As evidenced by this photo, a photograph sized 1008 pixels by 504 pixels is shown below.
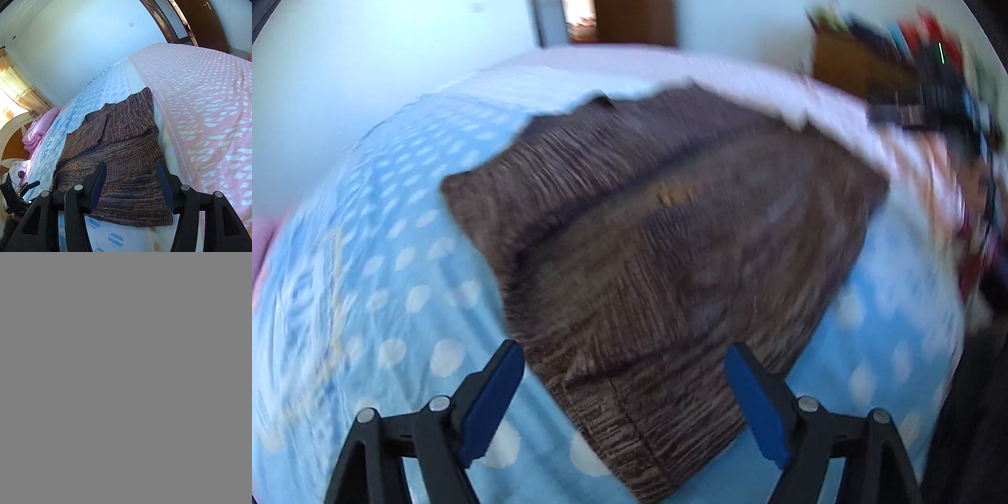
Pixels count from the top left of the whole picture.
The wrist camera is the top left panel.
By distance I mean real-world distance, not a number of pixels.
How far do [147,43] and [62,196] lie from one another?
232.6 cm

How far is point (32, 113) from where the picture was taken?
1.372 metres

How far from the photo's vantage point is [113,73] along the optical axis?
86.4cm

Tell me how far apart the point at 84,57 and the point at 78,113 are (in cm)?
173.1

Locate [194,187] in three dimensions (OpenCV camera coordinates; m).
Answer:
(0.087, 0.078, 0.120)

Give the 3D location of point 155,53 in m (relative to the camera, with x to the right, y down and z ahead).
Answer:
(0.187, -0.490, 0.674)

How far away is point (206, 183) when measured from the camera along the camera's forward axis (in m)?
0.113

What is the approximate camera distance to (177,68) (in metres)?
0.356

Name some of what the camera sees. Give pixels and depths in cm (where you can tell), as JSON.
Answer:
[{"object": "brown door", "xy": [203, 21]}, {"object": "pink cover", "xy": [217, 120], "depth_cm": 15.9}, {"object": "sweater", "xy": [118, 155], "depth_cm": 24.2}]

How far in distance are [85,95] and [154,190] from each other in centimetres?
90.5

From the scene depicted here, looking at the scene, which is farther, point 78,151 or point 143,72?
point 143,72

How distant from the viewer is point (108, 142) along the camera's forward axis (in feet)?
0.941

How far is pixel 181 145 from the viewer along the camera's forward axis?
0.576 ft

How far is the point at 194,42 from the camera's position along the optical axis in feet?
7.802

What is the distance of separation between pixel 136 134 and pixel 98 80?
921mm

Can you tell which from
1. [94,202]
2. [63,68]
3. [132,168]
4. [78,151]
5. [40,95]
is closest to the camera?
[94,202]

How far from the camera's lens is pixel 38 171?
1.714 feet

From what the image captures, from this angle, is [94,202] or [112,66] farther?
[112,66]
